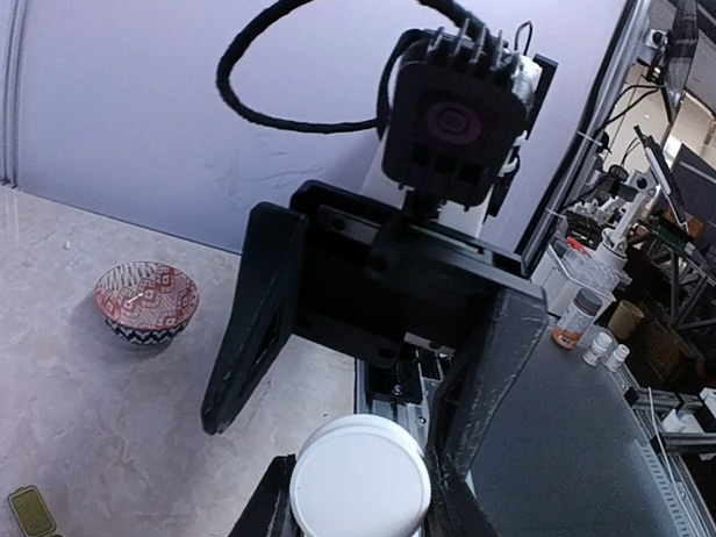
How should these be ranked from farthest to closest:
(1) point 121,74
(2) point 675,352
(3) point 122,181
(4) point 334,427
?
(2) point 675,352 → (3) point 122,181 → (1) point 121,74 → (4) point 334,427

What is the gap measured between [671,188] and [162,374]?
29.08 inches

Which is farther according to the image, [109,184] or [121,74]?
[109,184]

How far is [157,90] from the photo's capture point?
0.569 meters

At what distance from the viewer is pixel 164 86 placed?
567mm

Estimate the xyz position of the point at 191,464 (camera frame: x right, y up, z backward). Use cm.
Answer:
(-14.7, -17.3, -31.4)

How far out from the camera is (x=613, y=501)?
1.299 feet

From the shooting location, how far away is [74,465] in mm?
262

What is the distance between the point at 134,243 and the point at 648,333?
3.491 meters

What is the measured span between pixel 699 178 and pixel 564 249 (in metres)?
3.656

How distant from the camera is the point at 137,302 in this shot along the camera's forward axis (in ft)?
1.434

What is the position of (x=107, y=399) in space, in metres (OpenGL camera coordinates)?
(-0.242, -0.126, -0.333)

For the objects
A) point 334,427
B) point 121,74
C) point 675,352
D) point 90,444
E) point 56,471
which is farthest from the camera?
point 675,352

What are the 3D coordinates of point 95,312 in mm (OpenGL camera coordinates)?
(-312, -52, -419)

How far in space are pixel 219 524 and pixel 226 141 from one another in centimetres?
54.8

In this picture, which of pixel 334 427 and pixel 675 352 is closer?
pixel 334 427

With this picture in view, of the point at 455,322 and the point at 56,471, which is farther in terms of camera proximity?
the point at 56,471

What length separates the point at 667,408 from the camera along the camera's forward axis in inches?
23.56

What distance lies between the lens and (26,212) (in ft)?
1.701

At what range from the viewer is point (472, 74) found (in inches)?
3.46

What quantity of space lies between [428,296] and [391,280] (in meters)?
0.015

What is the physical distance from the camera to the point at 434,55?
89mm

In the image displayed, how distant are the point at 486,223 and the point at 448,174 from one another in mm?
612
